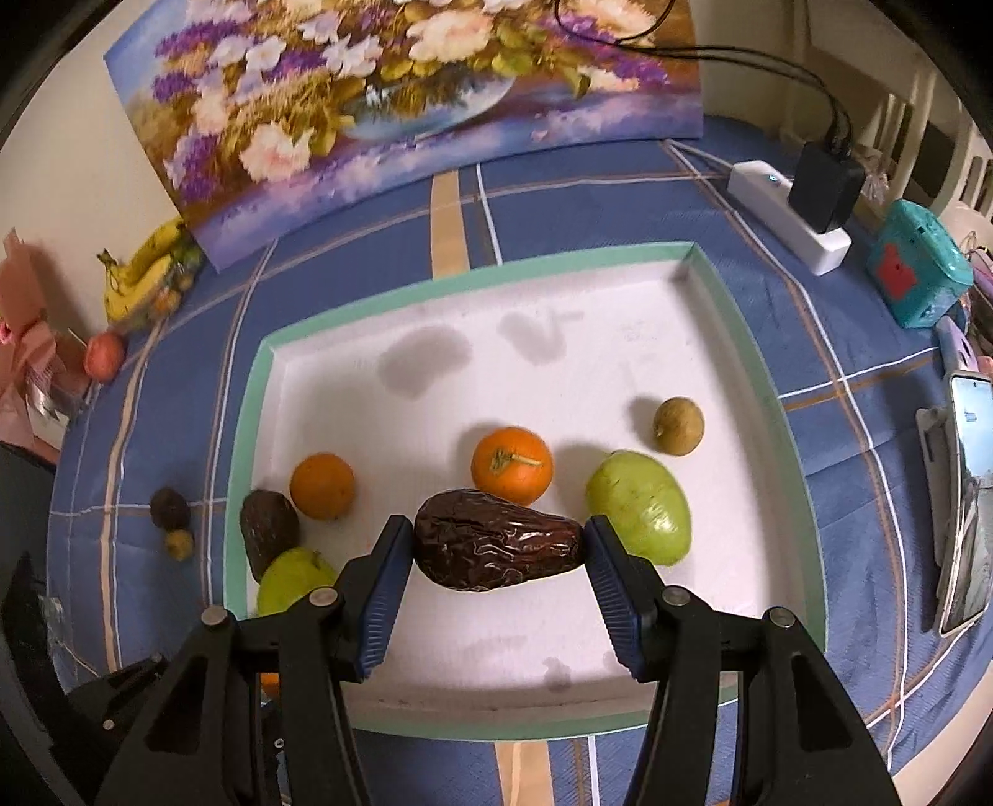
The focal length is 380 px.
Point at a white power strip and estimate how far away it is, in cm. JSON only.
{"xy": [756, 183], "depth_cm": 20.5}
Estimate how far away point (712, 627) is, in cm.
6.2
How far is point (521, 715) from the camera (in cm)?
13.5
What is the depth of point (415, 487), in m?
0.19
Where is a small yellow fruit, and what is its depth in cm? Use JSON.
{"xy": [677, 426], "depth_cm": 15.4}
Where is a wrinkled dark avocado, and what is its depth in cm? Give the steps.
Pixel: (473, 541)
Opposite edges: (414, 540), (581, 540)
Span in pixels = 581 - 414 = 167 px
Actual span ≈ 5.1 cm
Distance = focal length · actual span / span in pixels = 380 · 5.1 / 167 = 11.6 cm
